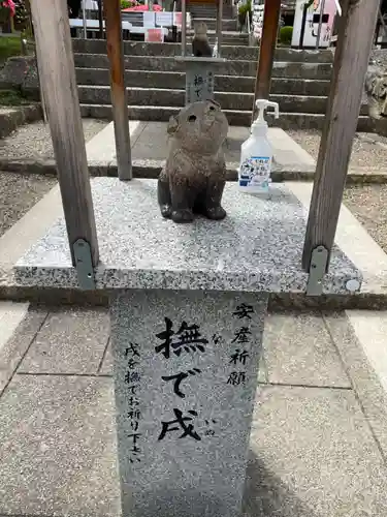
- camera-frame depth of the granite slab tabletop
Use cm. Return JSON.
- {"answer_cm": 134}
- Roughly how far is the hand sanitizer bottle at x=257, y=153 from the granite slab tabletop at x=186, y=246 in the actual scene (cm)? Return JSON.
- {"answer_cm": 29}
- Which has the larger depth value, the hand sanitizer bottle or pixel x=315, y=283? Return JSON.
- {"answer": "hand sanitizer bottle"}
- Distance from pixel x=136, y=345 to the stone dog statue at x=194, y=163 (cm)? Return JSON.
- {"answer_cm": 38}
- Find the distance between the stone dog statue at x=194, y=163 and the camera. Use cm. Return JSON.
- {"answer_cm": 136}
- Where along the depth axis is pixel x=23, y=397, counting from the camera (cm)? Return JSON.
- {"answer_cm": 175}
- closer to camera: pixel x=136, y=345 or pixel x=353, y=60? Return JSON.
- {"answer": "pixel x=353, y=60"}
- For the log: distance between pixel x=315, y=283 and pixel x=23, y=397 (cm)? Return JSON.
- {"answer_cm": 85}
